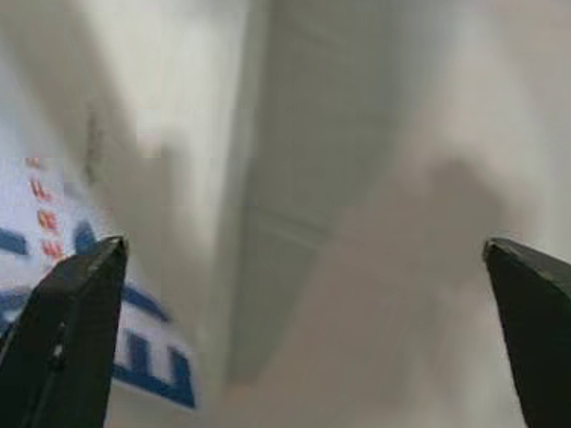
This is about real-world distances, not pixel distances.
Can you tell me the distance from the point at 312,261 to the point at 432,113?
5.4 cm

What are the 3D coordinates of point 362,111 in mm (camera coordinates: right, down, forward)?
(20, -27, 162)

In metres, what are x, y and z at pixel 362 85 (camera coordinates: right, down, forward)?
(0.020, -0.034, 0.160)

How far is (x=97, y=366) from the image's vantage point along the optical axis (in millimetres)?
91

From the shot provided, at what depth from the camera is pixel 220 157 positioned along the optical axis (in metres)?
0.156

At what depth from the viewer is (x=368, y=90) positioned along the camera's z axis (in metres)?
0.160

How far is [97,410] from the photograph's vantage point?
0.293 ft

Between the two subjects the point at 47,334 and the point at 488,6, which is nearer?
the point at 47,334

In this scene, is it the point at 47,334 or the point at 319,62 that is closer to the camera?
the point at 47,334

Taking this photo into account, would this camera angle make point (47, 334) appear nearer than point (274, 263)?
Yes

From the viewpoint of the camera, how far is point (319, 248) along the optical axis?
177 millimetres

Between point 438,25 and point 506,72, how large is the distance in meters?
0.020

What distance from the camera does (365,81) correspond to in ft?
0.524

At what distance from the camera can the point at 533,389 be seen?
0.095 metres

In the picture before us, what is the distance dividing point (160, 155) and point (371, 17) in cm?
6.4

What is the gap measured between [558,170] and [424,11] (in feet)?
0.164

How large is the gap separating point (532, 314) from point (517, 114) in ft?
0.228

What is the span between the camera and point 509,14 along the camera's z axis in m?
0.144

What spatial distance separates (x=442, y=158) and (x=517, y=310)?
0.213ft

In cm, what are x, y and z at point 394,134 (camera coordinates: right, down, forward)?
(2.8, -2.1, 16.2)

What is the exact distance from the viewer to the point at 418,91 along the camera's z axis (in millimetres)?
156
